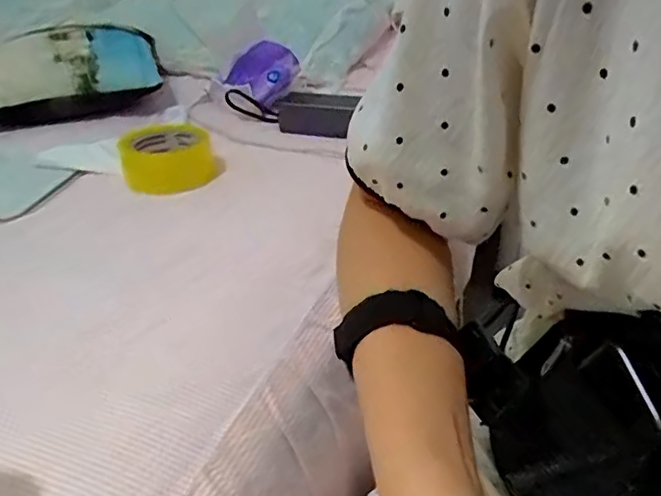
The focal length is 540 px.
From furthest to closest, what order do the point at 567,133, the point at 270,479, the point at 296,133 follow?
the point at 296,133 → the point at 270,479 → the point at 567,133

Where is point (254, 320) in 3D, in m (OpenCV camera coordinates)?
(-0.063, 0.060, 0.445)

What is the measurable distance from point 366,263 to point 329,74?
69.3 centimetres

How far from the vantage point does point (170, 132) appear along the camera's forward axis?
0.677 metres

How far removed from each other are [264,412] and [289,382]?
33mm

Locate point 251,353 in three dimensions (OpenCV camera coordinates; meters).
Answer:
(-0.061, 0.081, 0.416)

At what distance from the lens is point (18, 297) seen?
530mm

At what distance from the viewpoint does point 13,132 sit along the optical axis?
2.599ft

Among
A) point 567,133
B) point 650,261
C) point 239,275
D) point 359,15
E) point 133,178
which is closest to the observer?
point 650,261

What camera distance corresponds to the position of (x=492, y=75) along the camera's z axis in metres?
0.239

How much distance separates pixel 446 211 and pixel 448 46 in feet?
0.284

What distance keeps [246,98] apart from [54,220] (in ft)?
1.272

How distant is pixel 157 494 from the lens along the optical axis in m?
0.316

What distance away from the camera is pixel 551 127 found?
239 mm

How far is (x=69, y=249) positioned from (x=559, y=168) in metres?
0.474

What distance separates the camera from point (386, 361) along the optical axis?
264 millimetres

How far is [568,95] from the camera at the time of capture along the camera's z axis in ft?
0.746

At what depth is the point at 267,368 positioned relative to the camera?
1.327ft

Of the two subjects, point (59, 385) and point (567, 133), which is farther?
point (59, 385)

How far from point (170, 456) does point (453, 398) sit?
18.7 cm

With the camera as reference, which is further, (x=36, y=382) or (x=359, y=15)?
(x=359, y=15)

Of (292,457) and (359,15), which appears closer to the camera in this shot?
(292,457)

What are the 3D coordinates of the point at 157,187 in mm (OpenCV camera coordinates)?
(-226, -79, 709)
